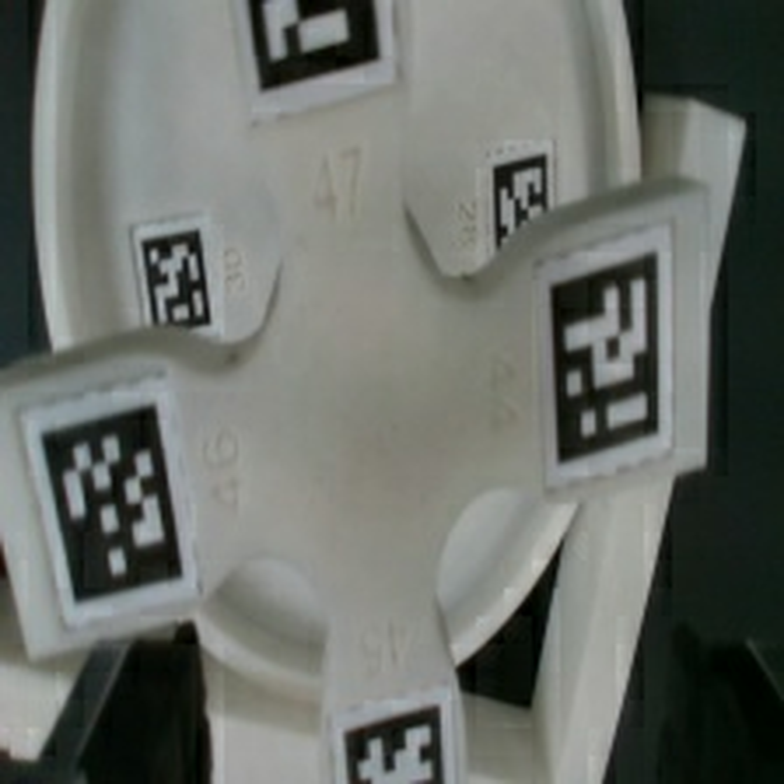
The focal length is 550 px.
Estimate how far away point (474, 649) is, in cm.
22.0
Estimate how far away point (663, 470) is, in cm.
10.6
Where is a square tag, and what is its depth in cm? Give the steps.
Position in the image: (607, 313)
Endpoints: (544, 357), (670, 357)
Size in the image = 670 - 544 = 126 px
Real size ≈ 2.4 cm
Depth = focal length · real size / size in the image = 550 · 2.4 / 126 = 10.5 cm
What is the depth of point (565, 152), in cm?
20.2
